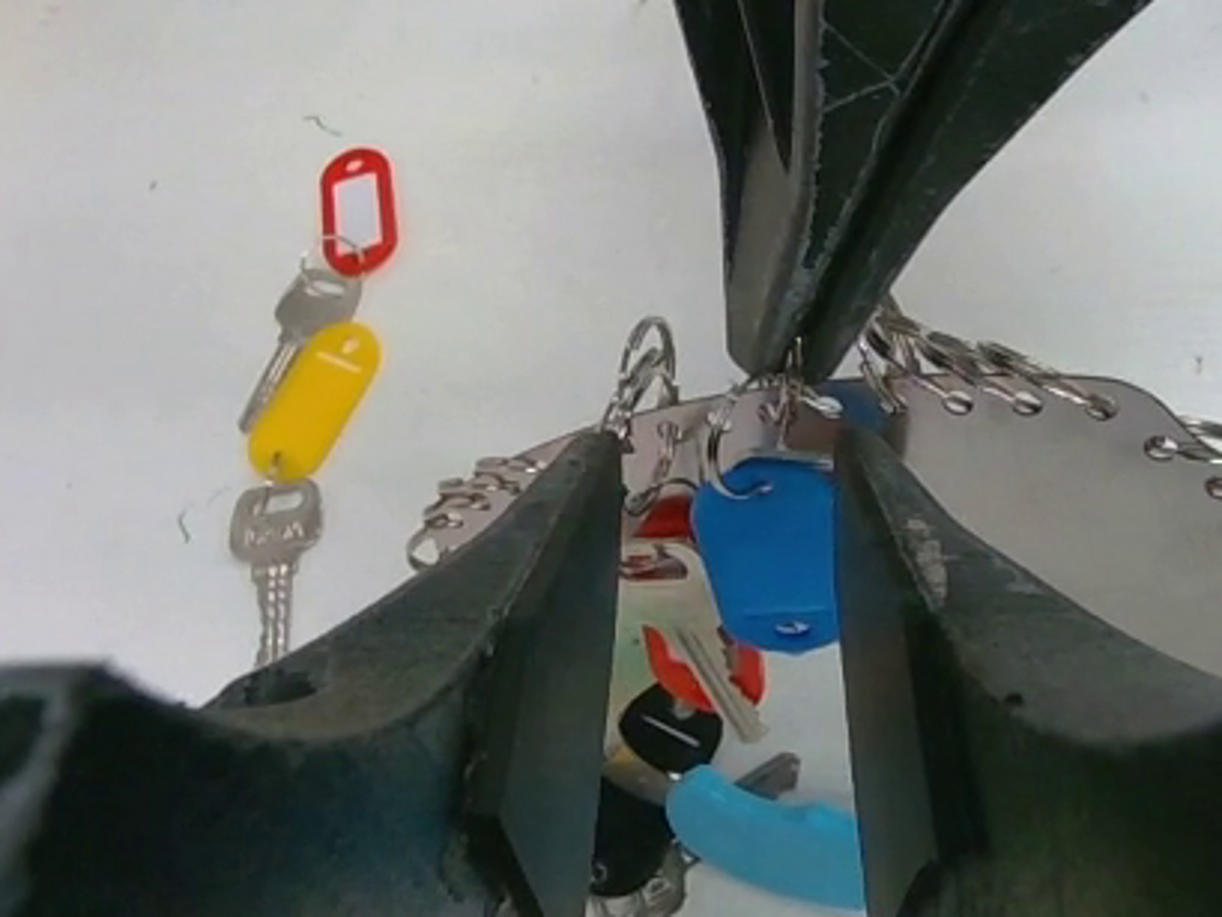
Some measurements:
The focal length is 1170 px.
<question>Straight-line distance, the red tag seen at (354, 186) to the blue tag seen at (766, 545) in m?</question>
<answer>0.240</answer>
<question>Estimate the camera's range to the red tag seen at (354, 186). I need it in m.</question>
<answer>0.360</answer>
<question>What would you say the width of the red tag seen at (354, 186) is in m?</question>
<answer>0.023</answer>
